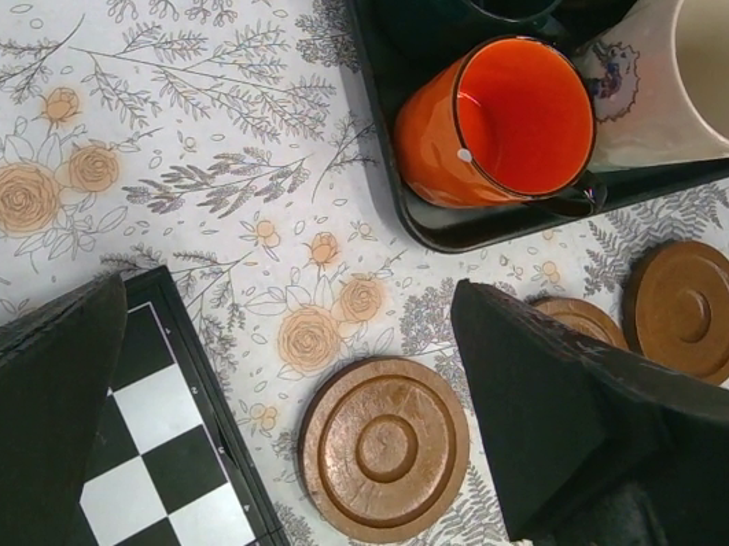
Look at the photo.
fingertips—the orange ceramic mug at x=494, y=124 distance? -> Around 11.2 in to the orange ceramic mug at x=494, y=124.
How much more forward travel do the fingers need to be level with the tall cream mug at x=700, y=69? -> Around 7.6 in forward.
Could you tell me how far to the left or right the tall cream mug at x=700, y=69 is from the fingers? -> Looks like 8.9 in to the right.
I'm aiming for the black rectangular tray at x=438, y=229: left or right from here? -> For the black rectangular tray at x=438, y=229, it's right.
